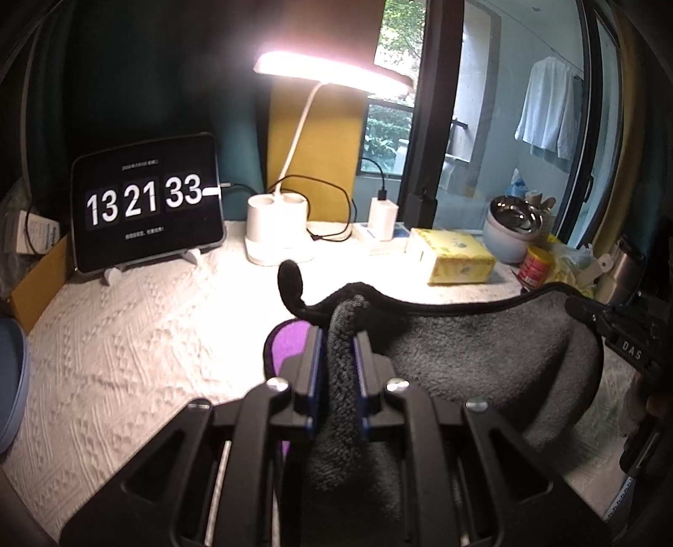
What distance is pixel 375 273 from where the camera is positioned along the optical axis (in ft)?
1.205

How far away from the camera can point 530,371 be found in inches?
5.75

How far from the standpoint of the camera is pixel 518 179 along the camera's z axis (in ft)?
1.513

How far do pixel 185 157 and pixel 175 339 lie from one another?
266mm

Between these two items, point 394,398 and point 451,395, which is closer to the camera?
point 394,398

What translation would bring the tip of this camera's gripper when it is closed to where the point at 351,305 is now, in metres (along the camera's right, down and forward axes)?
(0.010, -0.016, 0.012)

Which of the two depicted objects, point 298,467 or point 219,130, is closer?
point 298,467

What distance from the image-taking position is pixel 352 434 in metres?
0.099

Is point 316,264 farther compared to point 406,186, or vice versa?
point 406,186

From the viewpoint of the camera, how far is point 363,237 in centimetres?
41.7

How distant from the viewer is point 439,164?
1.749 feet

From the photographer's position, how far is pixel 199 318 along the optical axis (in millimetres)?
247

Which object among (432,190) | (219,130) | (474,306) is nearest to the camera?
(474,306)

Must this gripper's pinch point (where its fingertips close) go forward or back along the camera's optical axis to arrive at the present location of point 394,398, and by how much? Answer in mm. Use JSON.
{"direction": "back", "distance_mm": 56}

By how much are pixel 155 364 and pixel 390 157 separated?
259.9cm

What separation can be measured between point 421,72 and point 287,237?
19.50 inches

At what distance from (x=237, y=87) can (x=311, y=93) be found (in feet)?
0.420

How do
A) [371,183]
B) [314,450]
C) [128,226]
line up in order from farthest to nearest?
[371,183] > [128,226] > [314,450]

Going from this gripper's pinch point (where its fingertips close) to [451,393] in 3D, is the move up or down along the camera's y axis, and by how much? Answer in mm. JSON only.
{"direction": "down", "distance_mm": 36}

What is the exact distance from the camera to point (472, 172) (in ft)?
6.488

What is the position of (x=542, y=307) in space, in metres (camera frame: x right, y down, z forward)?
(0.202, 0.035, 0.187)

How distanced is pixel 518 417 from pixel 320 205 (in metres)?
0.392

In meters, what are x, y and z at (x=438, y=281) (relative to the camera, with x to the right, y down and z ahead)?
(0.152, 0.014, 0.352)

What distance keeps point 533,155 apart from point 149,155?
2.555 meters

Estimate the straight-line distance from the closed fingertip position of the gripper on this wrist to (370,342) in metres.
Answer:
0.023

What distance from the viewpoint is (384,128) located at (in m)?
2.134

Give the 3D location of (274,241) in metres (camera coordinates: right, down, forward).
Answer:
(-0.090, -0.045, 0.378)
